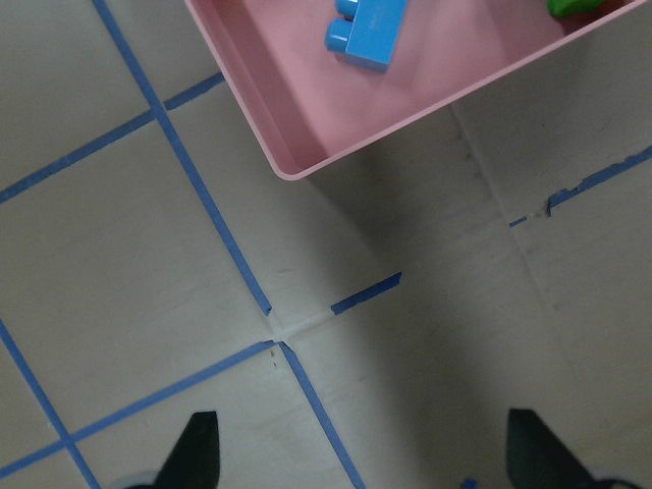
the blue block @ (365, 36) separation from fingertips: 32.2 cm
